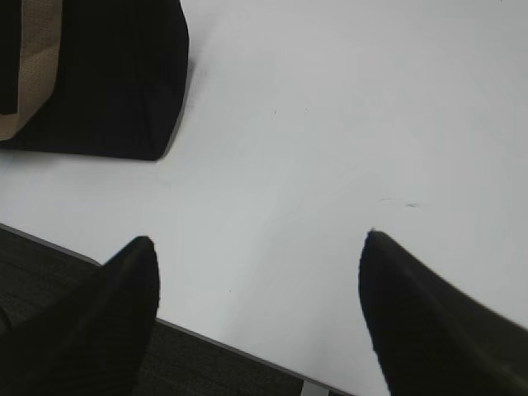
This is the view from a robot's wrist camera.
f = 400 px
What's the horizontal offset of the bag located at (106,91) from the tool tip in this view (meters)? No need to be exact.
0.12 m to the left.
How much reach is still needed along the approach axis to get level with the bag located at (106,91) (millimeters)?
Approx. 222 mm.
